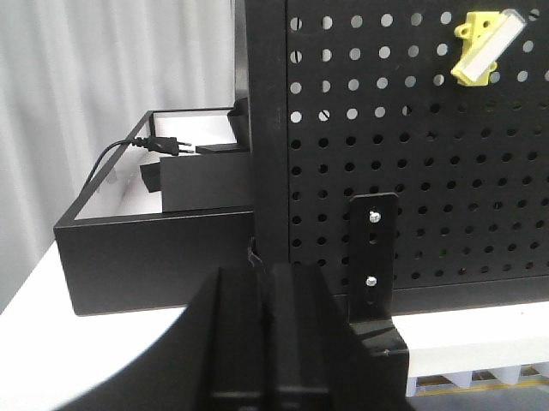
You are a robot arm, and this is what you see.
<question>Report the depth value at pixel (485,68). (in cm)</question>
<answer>roughly 21.6 cm</answer>
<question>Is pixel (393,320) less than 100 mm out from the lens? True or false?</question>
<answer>false</answer>
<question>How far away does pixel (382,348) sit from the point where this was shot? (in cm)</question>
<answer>roughly 26.3 cm</answer>
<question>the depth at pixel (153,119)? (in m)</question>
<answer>roughly 0.645 m</answer>
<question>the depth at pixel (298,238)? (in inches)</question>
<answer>roughly 10.3 in</answer>
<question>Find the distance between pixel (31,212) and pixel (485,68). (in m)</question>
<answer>roughly 0.998 m</answer>
